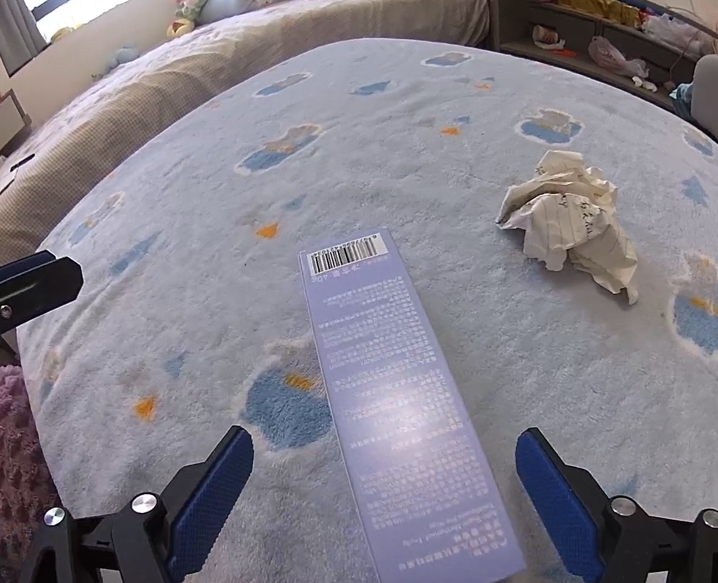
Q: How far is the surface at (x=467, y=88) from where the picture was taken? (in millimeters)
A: 336 mm
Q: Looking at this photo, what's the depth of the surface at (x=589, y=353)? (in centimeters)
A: 14.1 cm
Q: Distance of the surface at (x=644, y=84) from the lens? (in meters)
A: 0.693 m
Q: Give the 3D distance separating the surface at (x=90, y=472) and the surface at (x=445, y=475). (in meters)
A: 0.191 m
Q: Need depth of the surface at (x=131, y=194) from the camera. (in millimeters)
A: 322 mm
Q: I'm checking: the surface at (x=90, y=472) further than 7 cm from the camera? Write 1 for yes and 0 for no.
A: 1
